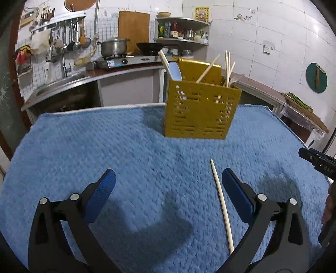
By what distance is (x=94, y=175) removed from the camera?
19.1 cm

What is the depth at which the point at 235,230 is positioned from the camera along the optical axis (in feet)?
0.43

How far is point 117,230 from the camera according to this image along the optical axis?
128mm

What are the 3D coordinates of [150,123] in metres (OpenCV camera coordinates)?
(-0.044, -0.027, 0.327)

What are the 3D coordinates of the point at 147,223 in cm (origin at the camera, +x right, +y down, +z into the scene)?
(-2.7, 12.1, 14.3)

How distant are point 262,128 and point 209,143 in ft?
0.83

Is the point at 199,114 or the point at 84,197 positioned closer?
the point at 84,197

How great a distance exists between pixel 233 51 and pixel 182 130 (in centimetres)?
163.0

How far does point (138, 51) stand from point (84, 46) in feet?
2.25

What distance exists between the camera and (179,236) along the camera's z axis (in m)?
0.13

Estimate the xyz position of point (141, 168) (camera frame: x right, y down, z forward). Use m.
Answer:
(-0.045, 0.060, 0.216)

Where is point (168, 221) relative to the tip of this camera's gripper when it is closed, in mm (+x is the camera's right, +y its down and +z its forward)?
(0, 85, 16)

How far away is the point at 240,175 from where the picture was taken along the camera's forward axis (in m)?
0.22

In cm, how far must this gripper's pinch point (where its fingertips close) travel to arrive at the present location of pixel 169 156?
11.4

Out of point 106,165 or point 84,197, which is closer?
point 84,197

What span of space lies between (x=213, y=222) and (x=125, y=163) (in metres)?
0.18

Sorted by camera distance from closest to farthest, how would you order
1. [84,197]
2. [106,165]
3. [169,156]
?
[84,197], [106,165], [169,156]

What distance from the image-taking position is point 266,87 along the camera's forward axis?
1025 millimetres

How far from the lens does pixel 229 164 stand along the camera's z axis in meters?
0.24

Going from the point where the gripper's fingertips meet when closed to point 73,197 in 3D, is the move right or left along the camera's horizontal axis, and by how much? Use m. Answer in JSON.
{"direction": "left", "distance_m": 0.062}

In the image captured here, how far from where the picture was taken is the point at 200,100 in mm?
238

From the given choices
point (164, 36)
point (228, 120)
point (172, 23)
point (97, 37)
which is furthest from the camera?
point (164, 36)

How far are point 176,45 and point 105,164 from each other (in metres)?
1.89

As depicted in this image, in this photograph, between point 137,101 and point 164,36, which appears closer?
point 137,101

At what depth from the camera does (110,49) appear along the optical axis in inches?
33.28

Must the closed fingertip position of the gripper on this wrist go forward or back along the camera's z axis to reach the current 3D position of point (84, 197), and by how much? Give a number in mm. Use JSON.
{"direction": "back", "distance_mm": 66}

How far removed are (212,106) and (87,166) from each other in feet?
0.88
